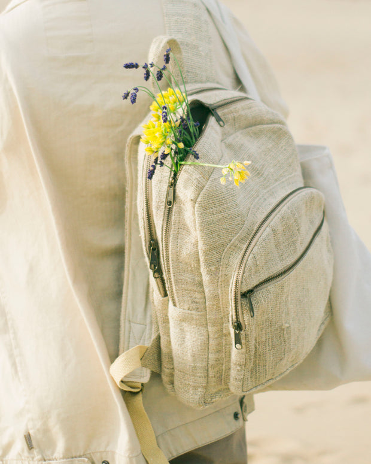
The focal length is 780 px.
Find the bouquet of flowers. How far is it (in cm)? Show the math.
Location: (174, 124)
Endpoints: (136, 63), (222, 182)
Span in pixels = sqrt((222 - 136)**2 + (182 - 63)**2) = 147 px
Physical span ~ 18.0 cm
Depth = focal length * physical span / span in pixels = 780 * 18.0 / 147 = 95.5 cm
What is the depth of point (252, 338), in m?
1.005
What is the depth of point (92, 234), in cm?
107.1
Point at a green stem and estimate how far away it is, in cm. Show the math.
Location: (201, 164)
Endpoints: (179, 161), (226, 166)
Span in pixels = sqrt((226 - 179)**2 + (166 - 161)**2) = 47 px
Physical span ~ 5.7 cm
Depth = focal length * physical span / span in pixels = 780 * 5.7 / 47 = 94.6 cm
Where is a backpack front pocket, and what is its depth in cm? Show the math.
Location: (280, 291)
Endpoints: (252, 390), (307, 189)
Span in pixels = sqrt((307 - 252)**2 + (390 - 189)**2) = 208 px
Physical span ~ 27.6 cm
Depth = focal length * physical span / span in pixels = 780 * 27.6 / 208 = 103.5 cm
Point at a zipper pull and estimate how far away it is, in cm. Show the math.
Location: (154, 258)
Endpoints: (153, 240), (155, 277)
Span in pixels = sqrt((155 - 153)**2 + (277 - 240)**2) = 37 px
Physical span ~ 4.8 cm
Depth = focal length * physical span / span in pixels = 780 * 4.8 / 37 = 101.2 cm
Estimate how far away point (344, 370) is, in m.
1.154
